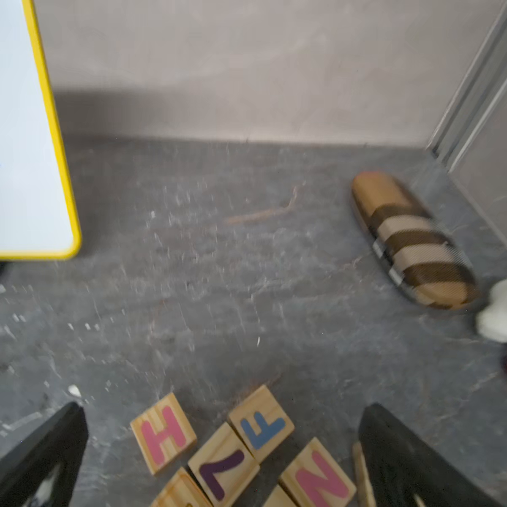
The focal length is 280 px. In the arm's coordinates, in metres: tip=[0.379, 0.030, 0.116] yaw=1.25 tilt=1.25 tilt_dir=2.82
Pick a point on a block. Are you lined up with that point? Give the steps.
Block: at (162, 430)
Spot straight below the gripper: (225, 472)
Error right in the image ≈ -0.038 m
Error up in the image ≈ 0.019 m
Image right, in the arm's axes = (cos(yaw), sin(yaw)) = (cos(1.25), sin(1.25)) = (0.315, 0.949)
Image up, in the arm's axes = (-sin(yaw), cos(yaw)) = (-0.949, 0.315)
Move = error right × image right + error up × image up = -0.038 × (0.315, 0.949) + 0.019 × (-0.949, 0.315) = (-0.030, -0.030) m
Goal = tip + move = (0.379, 0.030) + (-0.030, -0.030) = (0.349, 0.000) m
Length of the move = √((-0.030)² + (-0.030)²) = 0.042 m
Lined up (within 0.02 m)? 0.042 ≥ 0.02, so no
